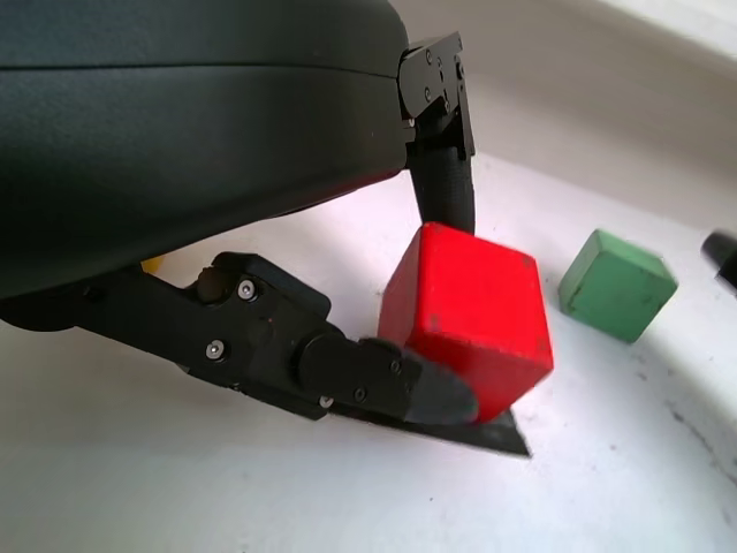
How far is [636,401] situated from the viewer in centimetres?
22.9

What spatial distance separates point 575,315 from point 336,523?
20.0cm

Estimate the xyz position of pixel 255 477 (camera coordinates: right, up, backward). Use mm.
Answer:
(-32, -59, -129)

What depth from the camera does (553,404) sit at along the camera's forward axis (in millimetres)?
203

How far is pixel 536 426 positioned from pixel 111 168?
0.188 meters

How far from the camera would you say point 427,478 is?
0.150m

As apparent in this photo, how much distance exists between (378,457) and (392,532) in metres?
0.024

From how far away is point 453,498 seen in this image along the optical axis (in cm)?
14.7

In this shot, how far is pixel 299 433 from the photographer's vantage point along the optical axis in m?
0.146

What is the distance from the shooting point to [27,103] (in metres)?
0.043

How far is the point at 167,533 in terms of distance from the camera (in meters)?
0.111

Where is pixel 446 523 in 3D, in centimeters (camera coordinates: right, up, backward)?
(2.4, -7.8, -13.9)

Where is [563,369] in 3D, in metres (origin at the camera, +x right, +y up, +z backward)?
(0.099, -0.049, -0.227)

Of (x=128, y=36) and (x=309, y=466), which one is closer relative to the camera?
(x=128, y=36)

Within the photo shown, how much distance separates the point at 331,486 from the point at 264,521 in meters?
0.023

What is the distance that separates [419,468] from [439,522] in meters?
0.018

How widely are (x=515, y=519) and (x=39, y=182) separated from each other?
16.1cm

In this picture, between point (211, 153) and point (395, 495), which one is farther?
point (395, 495)

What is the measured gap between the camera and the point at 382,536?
0.129 metres

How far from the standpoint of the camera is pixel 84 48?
46 millimetres

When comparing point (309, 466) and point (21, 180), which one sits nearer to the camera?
point (21, 180)
